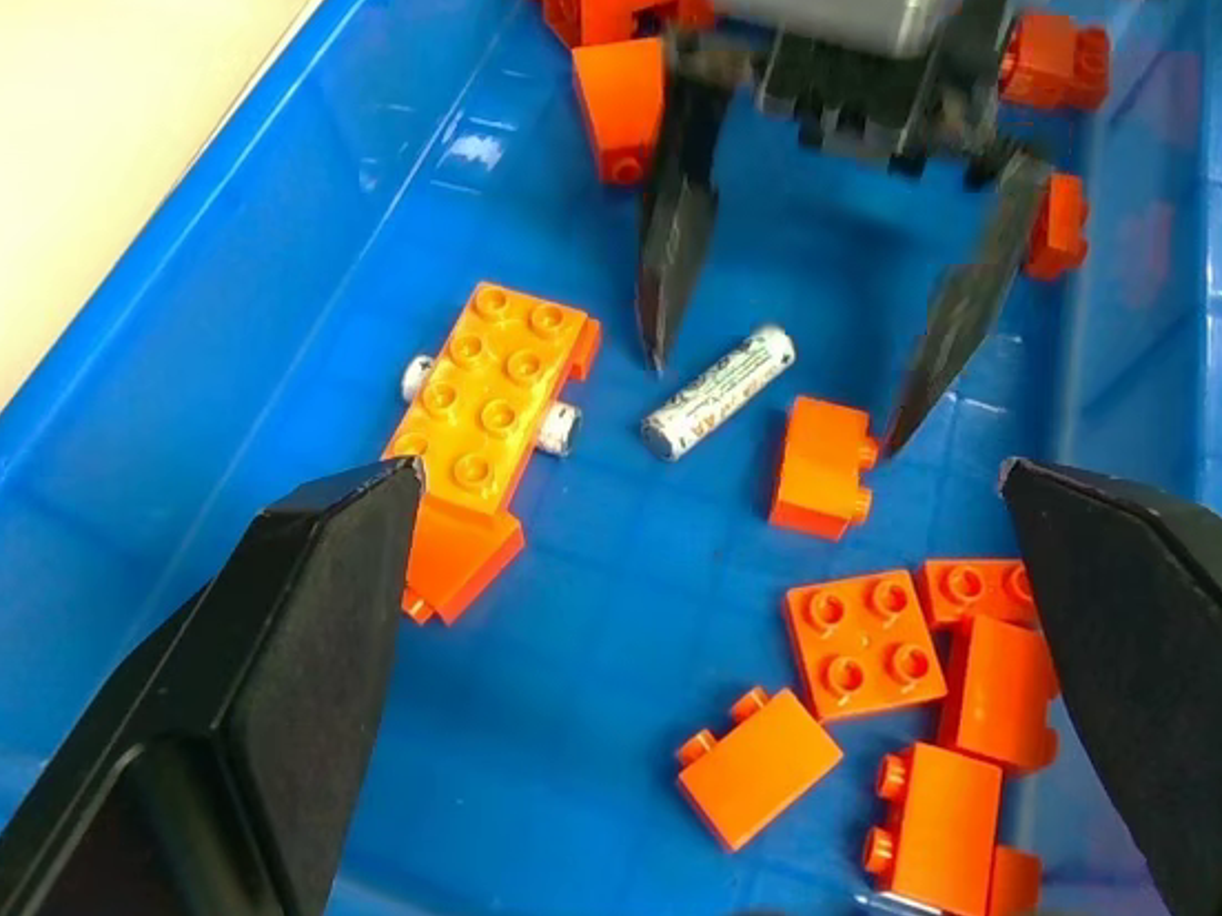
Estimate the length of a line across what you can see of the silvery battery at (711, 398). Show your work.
Physical span ≈ 4.4 cm
Edges: (650, 448), (788, 337)
Span in pixels = √((788 − 650)² + (448 − 337)²) = 177 px
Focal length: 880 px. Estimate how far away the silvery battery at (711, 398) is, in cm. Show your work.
Distance = focal length × physical span ÷ span in pixels = 880 × 4.4 ÷ 177 = 21.9 cm
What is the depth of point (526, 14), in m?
0.29
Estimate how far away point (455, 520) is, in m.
0.19
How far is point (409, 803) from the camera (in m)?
0.18
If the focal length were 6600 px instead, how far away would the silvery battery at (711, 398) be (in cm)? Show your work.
Distance = focal length × physical span ÷ span in pixels = 6600 × 4.4 ÷ 177 = 164.1 cm
